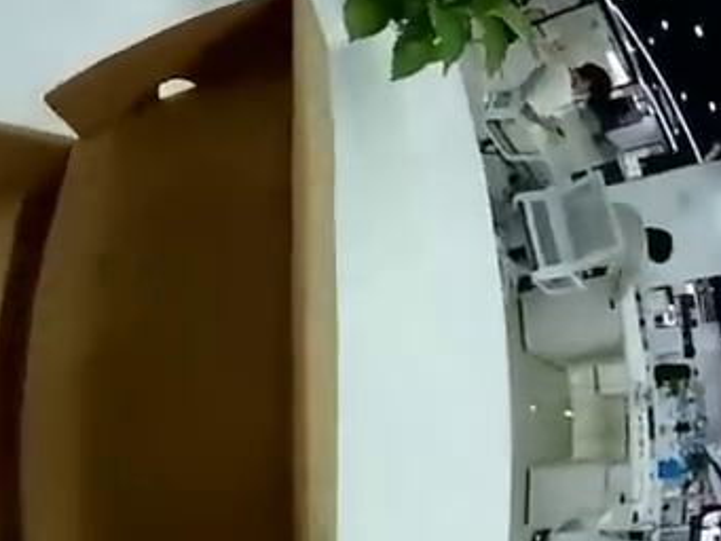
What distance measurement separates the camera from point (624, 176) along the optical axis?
4331 millimetres

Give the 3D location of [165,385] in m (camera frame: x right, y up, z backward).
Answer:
(-0.073, -0.042, -0.152)

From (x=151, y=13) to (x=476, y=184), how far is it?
0.672m

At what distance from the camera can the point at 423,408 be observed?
1.786 feet

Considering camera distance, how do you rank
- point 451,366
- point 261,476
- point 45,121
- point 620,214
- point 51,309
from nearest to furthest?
1. point 261,476
2. point 51,309
3. point 45,121
4. point 451,366
5. point 620,214

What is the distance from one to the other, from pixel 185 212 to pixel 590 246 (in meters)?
2.288

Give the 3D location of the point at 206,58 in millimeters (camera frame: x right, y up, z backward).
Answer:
(-71, 111, -198)

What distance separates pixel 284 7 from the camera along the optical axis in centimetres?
18.3

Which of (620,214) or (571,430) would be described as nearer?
(620,214)

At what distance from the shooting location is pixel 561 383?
131.63 inches

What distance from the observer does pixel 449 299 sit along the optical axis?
66.1cm

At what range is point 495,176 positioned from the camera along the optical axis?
99.68 inches

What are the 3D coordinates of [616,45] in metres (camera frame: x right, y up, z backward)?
(3.135, 2.878, -4.263)

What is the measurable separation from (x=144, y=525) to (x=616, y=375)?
4.777 meters

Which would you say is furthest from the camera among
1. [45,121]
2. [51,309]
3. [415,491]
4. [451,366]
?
[451,366]

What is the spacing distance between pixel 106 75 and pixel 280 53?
9.8cm

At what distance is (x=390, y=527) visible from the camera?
444 millimetres

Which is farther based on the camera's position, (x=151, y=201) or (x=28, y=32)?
(x=28, y=32)

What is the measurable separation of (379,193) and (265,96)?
0.414 meters

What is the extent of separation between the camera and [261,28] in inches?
7.42

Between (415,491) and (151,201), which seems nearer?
(151,201)

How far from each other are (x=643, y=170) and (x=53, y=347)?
214.58 inches

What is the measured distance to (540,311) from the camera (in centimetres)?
274.4
